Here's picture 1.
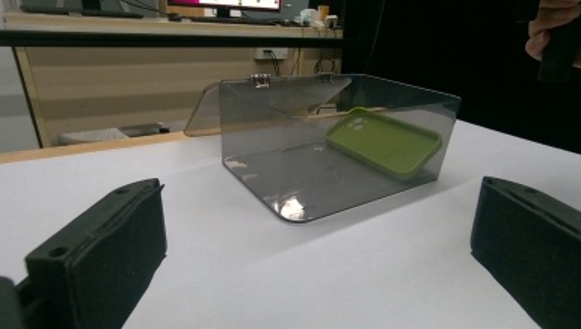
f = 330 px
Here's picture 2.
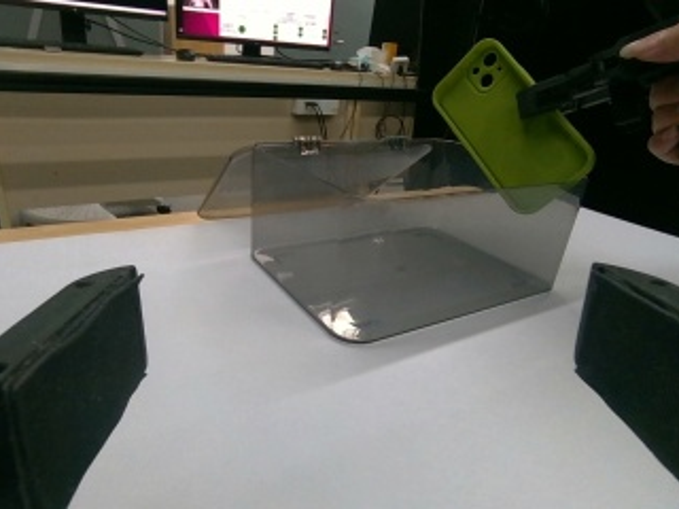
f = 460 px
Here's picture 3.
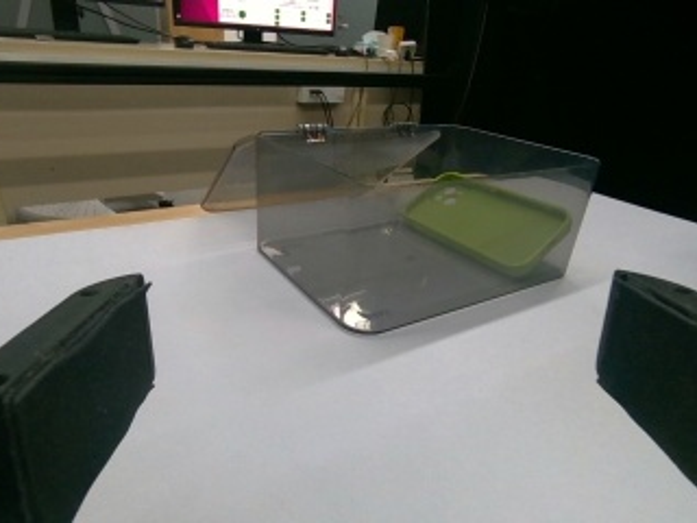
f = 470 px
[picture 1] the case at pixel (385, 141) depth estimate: 311 millimeters
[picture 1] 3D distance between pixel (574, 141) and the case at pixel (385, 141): 889 millimeters
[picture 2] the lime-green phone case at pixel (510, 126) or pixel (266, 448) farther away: the lime-green phone case at pixel (510, 126)
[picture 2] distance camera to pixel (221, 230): 462 millimeters
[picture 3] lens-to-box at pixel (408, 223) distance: 278 millimeters
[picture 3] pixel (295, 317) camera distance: 314 millimeters
